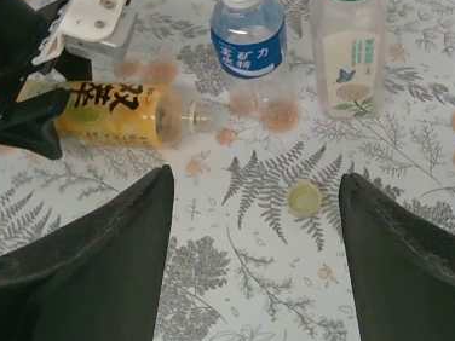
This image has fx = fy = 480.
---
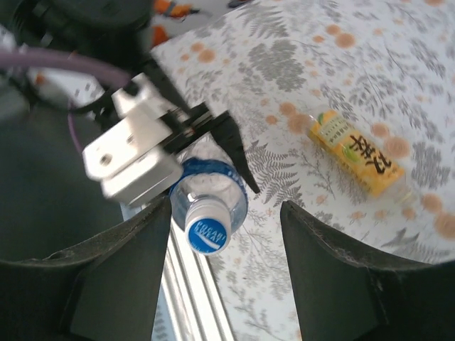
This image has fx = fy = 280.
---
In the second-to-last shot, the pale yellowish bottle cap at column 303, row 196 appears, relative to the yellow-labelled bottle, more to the right.
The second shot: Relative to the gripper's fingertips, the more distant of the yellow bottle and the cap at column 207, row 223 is the yellow bottle.
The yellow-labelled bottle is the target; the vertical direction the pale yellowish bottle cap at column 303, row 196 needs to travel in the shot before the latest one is up.
